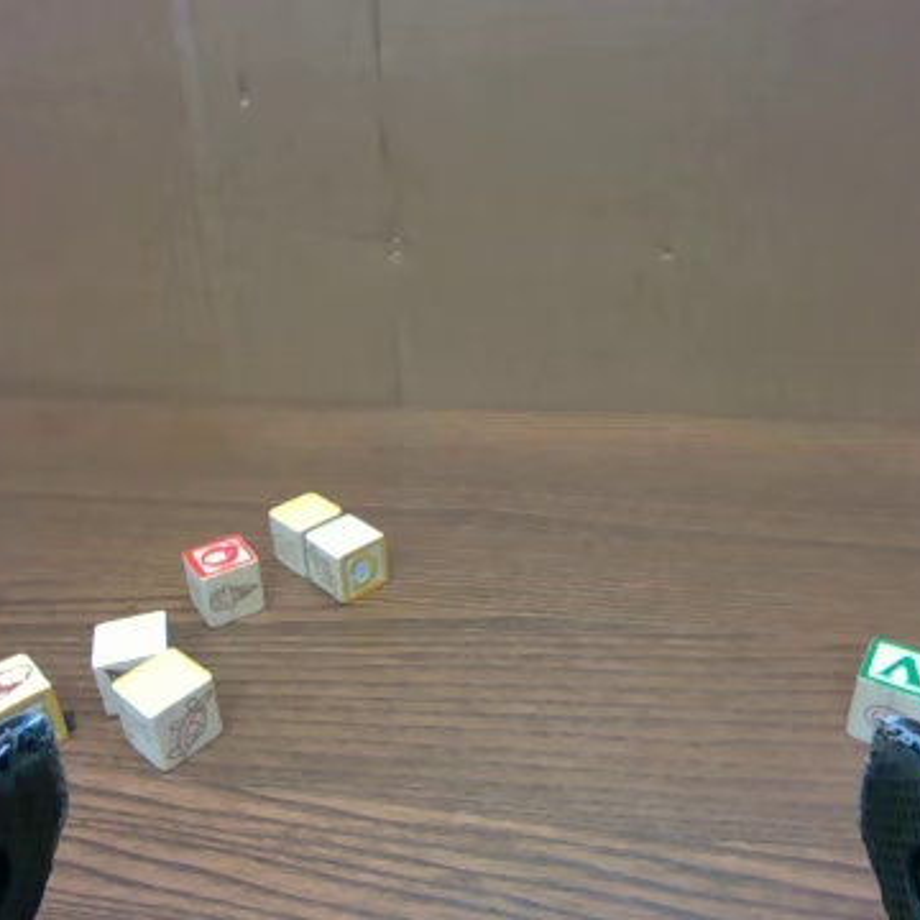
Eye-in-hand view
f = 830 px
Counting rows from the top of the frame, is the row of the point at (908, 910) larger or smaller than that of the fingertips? The row number is larger for the point at (908, 910).
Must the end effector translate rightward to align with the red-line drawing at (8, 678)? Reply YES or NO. NO
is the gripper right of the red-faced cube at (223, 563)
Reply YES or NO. YES
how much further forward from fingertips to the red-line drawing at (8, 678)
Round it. Roughly 20 centimeters ahead of the tips.
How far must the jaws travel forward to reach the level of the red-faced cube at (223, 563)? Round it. Looks like 28 centimeters.
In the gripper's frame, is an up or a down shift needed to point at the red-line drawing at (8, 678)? It's down.
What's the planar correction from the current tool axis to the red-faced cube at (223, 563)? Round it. Go 12 centimeters left and 15 centimeters down.
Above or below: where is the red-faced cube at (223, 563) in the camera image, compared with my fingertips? In the camera image, the red-faced cube at (223, 563) is above the fingertips.
